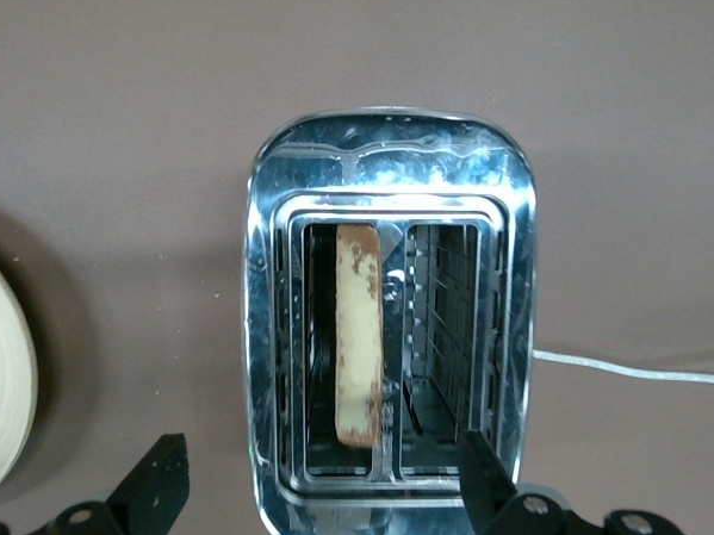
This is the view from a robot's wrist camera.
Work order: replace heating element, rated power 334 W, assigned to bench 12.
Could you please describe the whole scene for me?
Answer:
A shiny metal two-slot toaster is seen from above on a plain grey-brown surface, with a slice of bread in its left slot and the right slot empty. A pale cord runs off to the right, and part of a pale round object shows at the left edge. Two black gripper fingers reach in from the bottom.
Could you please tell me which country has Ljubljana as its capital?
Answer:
Slovenia
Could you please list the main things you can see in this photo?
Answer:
Toaster, bread slice, cord, pale round object, black gripper fingers
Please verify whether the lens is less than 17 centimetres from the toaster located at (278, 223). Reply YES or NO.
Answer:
NO
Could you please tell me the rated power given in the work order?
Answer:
The rated power given is 334 W.
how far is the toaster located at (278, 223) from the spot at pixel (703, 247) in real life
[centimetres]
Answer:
39.9 centimetres
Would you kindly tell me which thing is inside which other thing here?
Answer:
The bread slice is in the toaster's left slot
